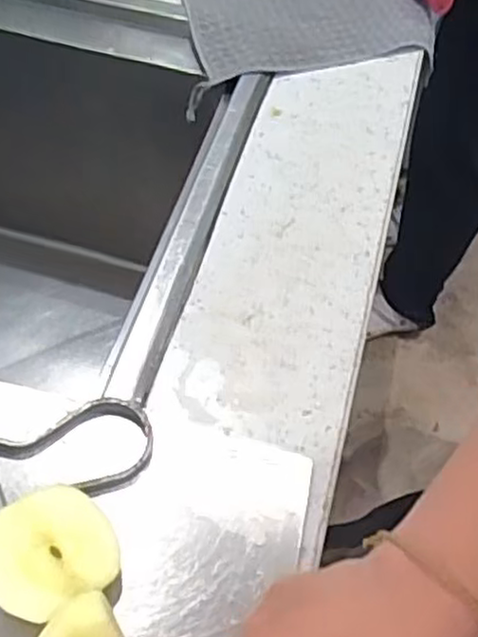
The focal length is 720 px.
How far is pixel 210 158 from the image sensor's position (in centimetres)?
53.7

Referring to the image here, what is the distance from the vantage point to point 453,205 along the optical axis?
120.2 centimetres

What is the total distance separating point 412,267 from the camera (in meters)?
1.291

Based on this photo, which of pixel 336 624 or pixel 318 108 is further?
pixel 318 108

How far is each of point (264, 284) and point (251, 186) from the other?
0.295 feet

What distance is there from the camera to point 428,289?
4.318ft

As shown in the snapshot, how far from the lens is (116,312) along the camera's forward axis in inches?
31.63

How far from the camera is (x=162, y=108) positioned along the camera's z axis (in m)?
0.669

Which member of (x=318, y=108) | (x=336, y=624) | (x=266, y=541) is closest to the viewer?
(x=336, y=624)

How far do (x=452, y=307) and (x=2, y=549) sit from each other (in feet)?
3.985

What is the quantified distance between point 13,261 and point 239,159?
386 millimetres

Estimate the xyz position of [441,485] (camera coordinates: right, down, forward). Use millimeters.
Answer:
(81, 67, 292)

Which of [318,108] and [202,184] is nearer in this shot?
[202,184]

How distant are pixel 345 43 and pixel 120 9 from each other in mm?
207

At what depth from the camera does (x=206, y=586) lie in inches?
14.65

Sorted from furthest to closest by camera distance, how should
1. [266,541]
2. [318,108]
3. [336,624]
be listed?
1. [318,108]
2. [266,541]
3. [336,624]

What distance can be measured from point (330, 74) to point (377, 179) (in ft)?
0.415

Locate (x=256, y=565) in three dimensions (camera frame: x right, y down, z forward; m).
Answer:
(0.009, 0.132, 0.388)

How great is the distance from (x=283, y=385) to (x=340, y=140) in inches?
8.96

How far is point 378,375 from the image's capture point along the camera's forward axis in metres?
1.337

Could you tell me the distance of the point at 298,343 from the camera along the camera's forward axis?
18.32 inches

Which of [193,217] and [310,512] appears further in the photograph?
[193,217]

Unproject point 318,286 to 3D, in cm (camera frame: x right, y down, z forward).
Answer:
(5.4, -2.2, 49.2)
